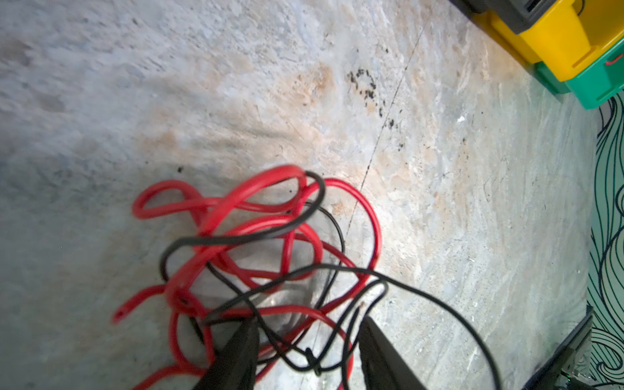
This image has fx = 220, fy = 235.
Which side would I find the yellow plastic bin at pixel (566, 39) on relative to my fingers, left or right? Right.
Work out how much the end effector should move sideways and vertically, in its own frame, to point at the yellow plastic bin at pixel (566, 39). Right by 21.9 centimetres; up by 11.8 centimetres.
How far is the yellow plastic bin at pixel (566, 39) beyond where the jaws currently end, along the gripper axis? 15.6 centimetres.
